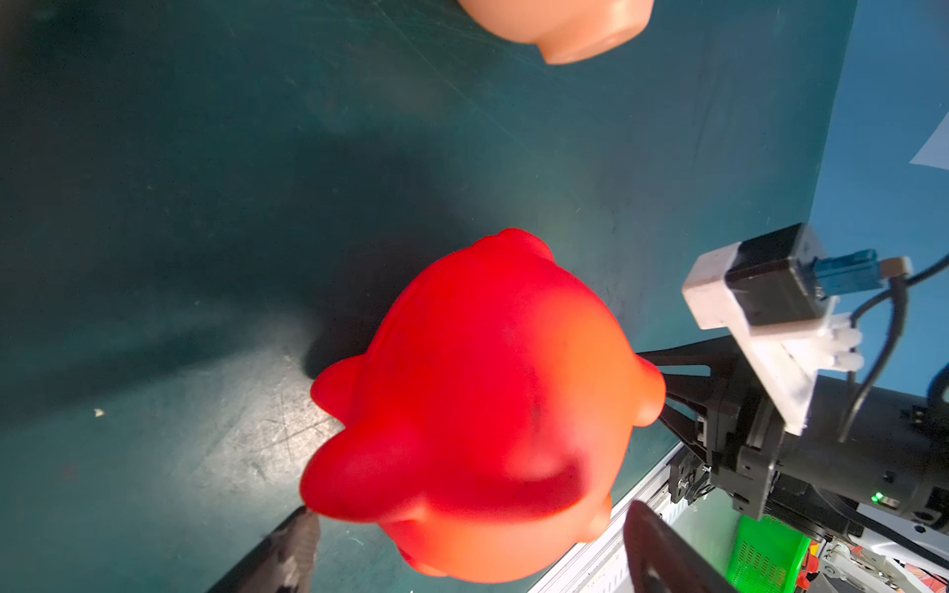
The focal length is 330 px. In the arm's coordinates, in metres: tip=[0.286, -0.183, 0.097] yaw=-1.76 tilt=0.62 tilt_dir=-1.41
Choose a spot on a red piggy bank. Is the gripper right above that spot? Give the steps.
Red piggy bank: at (488, 401)
Spot straight below the gripper: (469, 495)
Error right in the picture ≈ 0.003 m
Error up in the picture ≈ 0.029 m
Picture right, in the arm's axes = (cos(yaw), sin(yaw)) = (cos(-1.76), sin(-1.76)) = (-0.188, -0.982)
Picture up, in the arm's axes = (-sin(yaw), cos(yaw)) = (0.982, -0.188)
Move = error right × picture right + error up × picture up = 0.003 × (-0.188, -0.982) + 0.029 × (0.982, -0.188) = (0.028, -0.008) m
Target = tip + move = (0.286, -0.183) + (0.028, -0.008) = (0.314, -0.191) m
Distance to move = √(0.028² + (-0.008)²) = 0.029 m
Lined up (within 0.02 m)? 0.029 ≥ 0.02, so no
